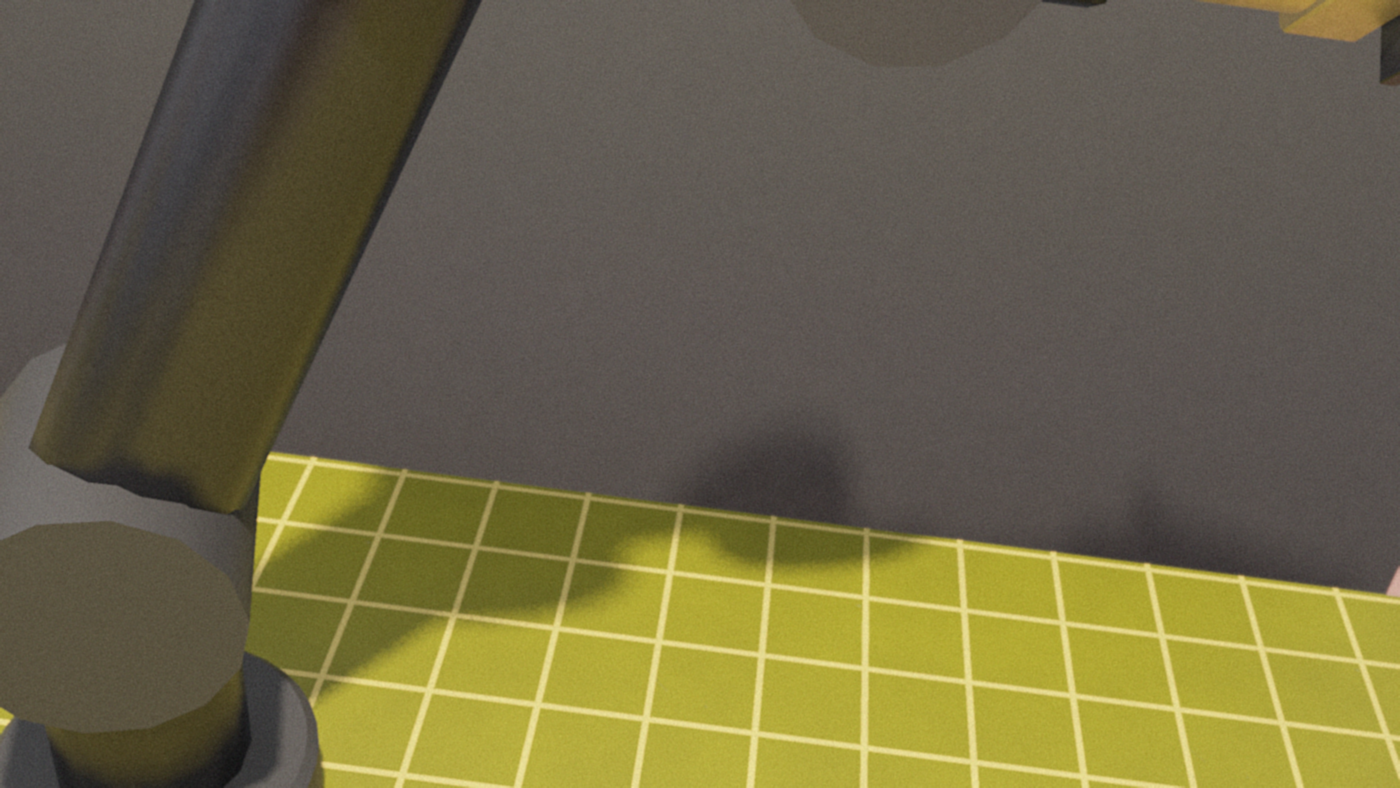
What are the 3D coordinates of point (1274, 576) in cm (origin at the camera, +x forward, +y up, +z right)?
(98.1, -11.5, 36.3)

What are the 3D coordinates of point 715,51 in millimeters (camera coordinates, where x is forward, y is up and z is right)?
(814, 180, 8)

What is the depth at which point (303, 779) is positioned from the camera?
56.1 centimetres

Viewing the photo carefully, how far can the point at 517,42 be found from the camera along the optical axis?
2.696ft

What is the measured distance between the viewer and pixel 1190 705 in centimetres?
67.6

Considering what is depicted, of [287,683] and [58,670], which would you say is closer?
[58,670]

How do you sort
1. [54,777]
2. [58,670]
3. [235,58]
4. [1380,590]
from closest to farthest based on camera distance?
[235,58]
[58,670]
[54,777]
[1380,590]

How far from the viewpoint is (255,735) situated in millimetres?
573

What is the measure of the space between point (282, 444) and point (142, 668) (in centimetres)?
53.0

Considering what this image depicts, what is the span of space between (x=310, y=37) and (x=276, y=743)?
29.2 cm

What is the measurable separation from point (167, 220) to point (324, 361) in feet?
1.80

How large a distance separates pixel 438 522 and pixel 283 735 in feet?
0.56

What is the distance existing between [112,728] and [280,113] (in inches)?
8.49

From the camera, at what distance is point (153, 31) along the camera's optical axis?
0.84 m

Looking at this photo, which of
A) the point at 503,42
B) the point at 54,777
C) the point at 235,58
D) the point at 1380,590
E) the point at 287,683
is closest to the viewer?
the point at 235,58

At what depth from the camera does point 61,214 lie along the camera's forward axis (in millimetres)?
911

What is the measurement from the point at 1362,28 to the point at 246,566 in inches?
15.07

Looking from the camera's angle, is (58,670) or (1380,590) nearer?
(58,670)

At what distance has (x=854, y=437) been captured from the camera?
950 millimetres

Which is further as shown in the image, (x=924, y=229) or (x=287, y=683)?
(x=924, y=229)

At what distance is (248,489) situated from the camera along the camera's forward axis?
0.49 meters

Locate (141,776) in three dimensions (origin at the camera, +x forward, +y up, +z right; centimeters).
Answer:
(52.5, -12.9, -18.9)

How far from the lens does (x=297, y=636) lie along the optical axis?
66.3cm
